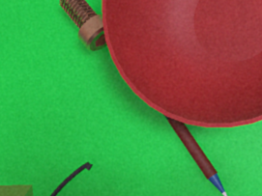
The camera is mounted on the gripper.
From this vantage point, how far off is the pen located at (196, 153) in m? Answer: 0.348 m
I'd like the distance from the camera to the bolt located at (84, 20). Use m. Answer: 0.378 m
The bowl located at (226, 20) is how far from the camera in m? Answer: 0.349 m
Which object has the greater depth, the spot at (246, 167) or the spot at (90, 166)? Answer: The spot at (90, 166)
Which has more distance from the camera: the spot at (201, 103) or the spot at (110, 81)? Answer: The spot at (110, 81)
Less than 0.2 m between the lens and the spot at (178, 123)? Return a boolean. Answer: False
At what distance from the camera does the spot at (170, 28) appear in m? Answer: 0.360 m
